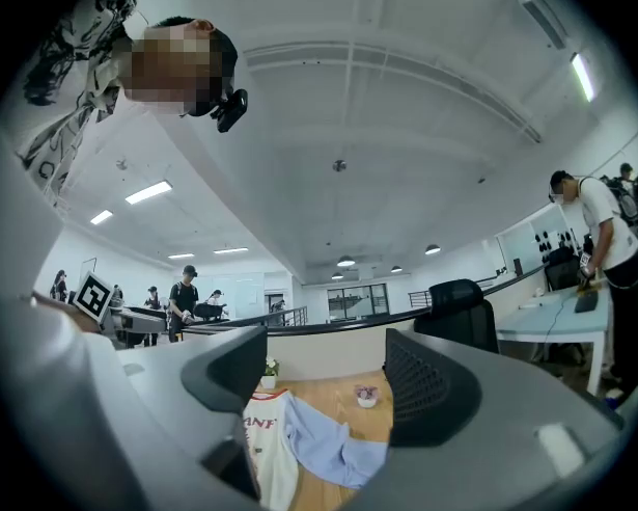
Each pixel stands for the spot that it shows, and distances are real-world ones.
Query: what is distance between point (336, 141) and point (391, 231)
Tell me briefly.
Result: ~3.83 m
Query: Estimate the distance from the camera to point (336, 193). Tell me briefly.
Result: Looks like 3.39 m.
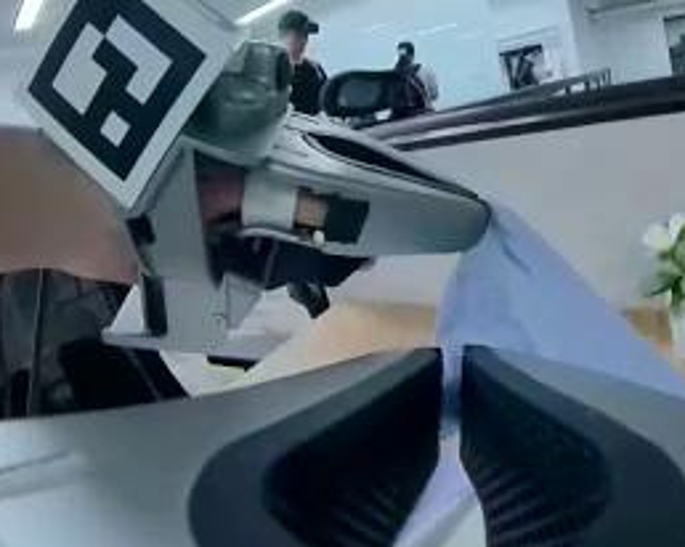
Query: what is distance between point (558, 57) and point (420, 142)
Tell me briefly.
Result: ~4.66 m
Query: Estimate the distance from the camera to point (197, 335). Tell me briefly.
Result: Looks like 0.21 m.
